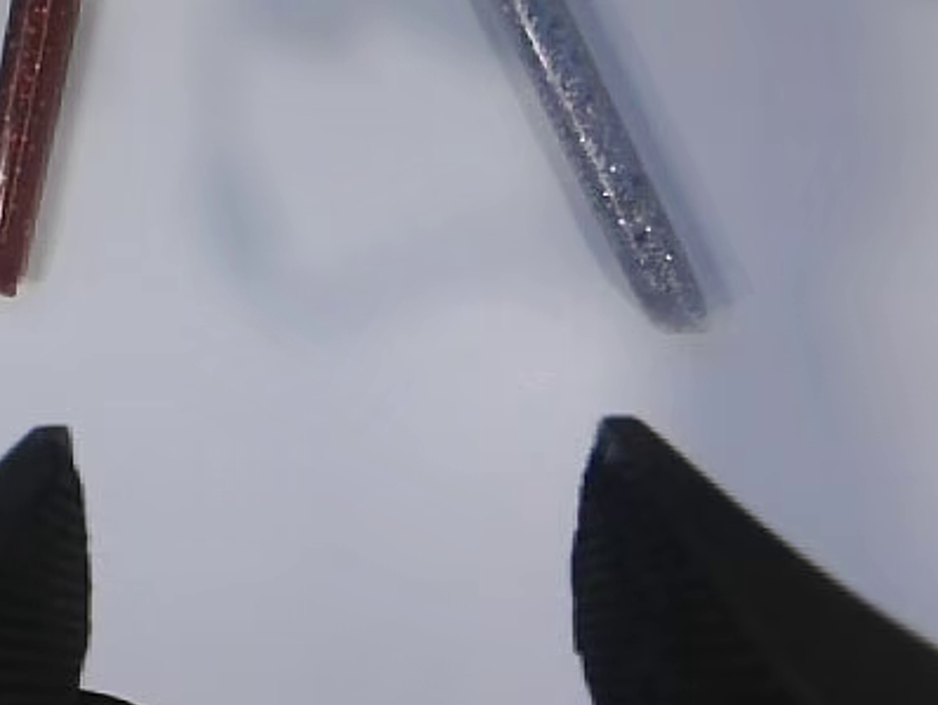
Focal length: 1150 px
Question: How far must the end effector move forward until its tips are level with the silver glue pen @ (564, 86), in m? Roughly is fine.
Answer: To be level with the silver glue pen @ (564, 86), the gripper must still advance 0.14 m.

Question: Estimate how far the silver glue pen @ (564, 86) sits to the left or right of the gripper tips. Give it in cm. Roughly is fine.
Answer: Compared with the fingertips, the silver glue pen @ (564, 86) sits off to the side by 6 cm right.

